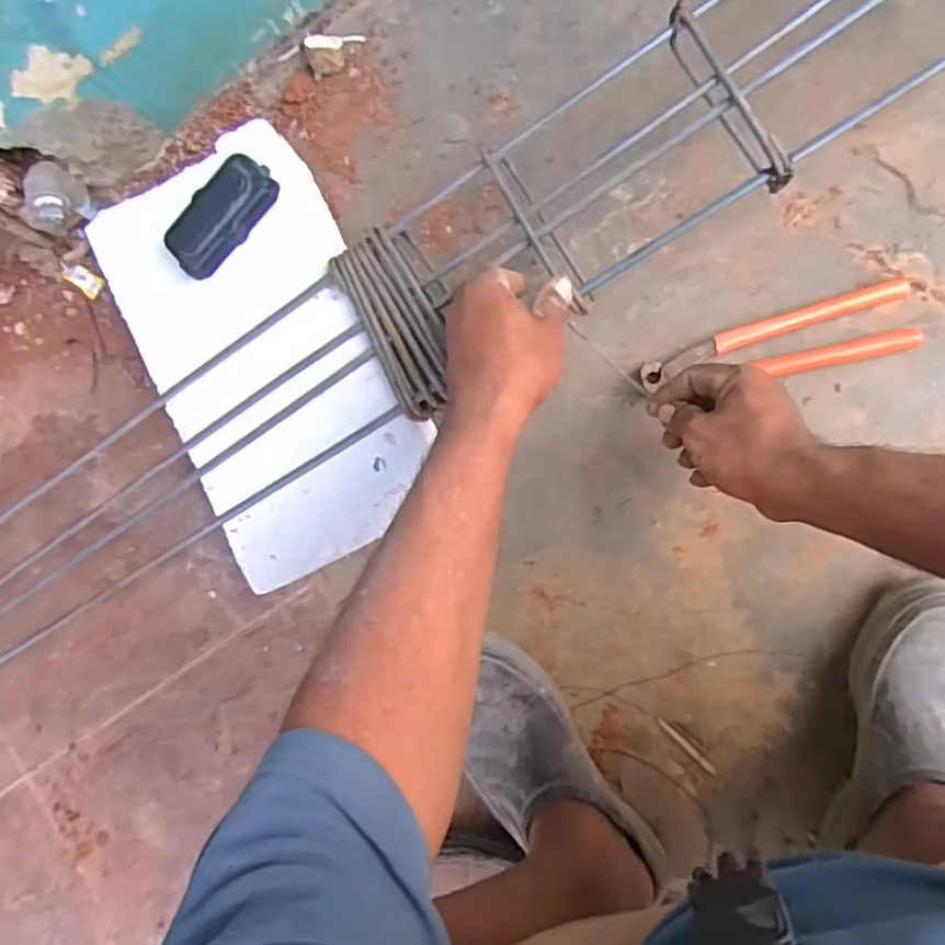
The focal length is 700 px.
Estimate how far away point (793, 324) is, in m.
0.581
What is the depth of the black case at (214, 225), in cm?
59.6
